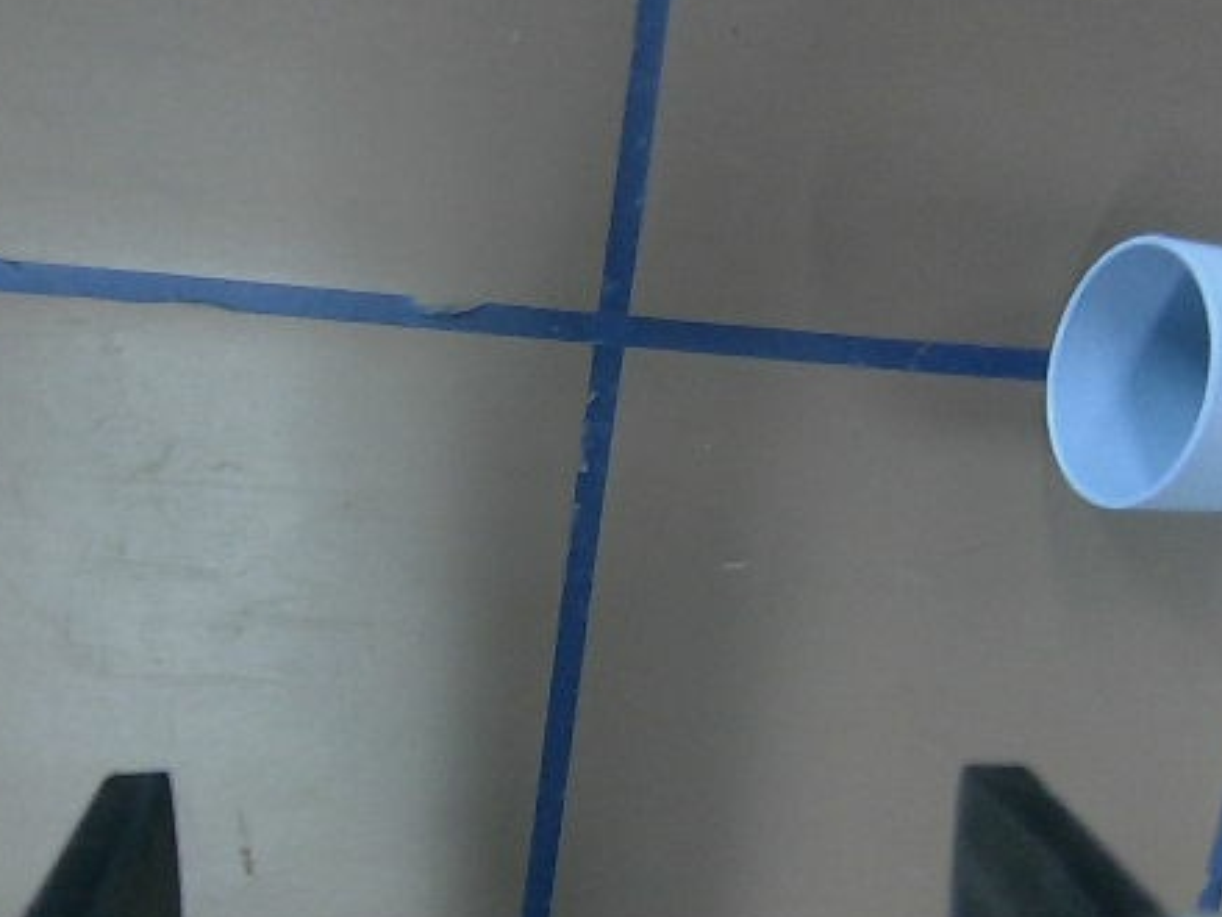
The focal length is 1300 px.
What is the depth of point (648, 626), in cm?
43.4
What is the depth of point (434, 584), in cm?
43.0
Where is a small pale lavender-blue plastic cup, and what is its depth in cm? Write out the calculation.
Pixel: (1178, 329)
Edge pixels: (1191, 243), (1191, 509)
Size in the image = 509 − 243 = 266 px
True size ≈ 7.3 cm
Depth = focal length × true size ÷ size in the image = 1300 × 7.3 ÷ 266 = 35.7 cm
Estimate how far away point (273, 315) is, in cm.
40.9
